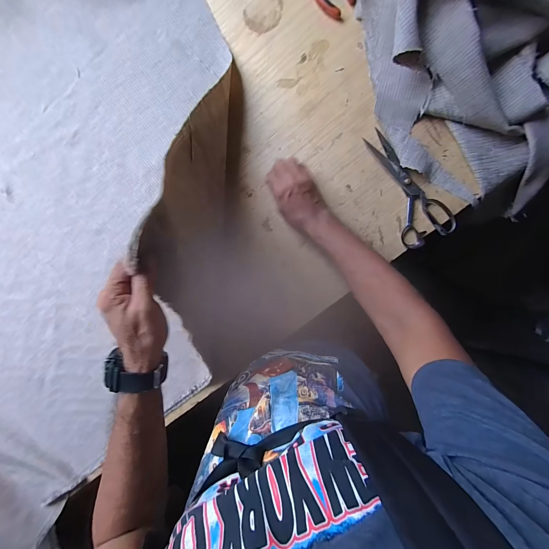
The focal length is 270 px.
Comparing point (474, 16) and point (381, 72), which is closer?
point (474, 16)

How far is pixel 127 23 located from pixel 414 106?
0.585m

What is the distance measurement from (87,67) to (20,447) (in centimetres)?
88.7

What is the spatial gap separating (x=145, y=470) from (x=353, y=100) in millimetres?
679

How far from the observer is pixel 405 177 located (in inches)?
20.36

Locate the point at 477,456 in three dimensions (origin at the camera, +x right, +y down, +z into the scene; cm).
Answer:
(14.8, 13.2, 19.6)

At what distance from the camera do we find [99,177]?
1.923ft

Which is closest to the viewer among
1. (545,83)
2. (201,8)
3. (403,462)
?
(403,462)

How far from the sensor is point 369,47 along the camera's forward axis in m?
0.494

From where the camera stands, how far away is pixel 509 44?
429mm

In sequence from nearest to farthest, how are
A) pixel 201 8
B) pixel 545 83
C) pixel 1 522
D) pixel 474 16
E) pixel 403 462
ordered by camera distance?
pixel 403 462
pixel 474 16
pixel 545 83
pixel 201 8
pixel 1 522

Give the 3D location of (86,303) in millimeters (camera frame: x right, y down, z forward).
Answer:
(-445, 70, 639)

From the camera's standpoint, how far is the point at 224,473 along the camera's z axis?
0.282m

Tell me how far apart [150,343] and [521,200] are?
2.369ft

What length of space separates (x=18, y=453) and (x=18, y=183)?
0.644 meters

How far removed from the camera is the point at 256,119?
54.2cm

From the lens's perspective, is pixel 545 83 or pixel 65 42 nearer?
pixel 545 83

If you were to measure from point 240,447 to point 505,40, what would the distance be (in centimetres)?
69.9

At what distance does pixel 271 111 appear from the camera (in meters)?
0.539

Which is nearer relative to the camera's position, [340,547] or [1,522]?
[340,547]

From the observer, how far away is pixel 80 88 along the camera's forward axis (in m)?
0.564

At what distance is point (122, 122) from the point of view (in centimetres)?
56.5

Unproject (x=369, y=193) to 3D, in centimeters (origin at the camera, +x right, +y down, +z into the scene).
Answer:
(19.1, -16.2, 53.9)
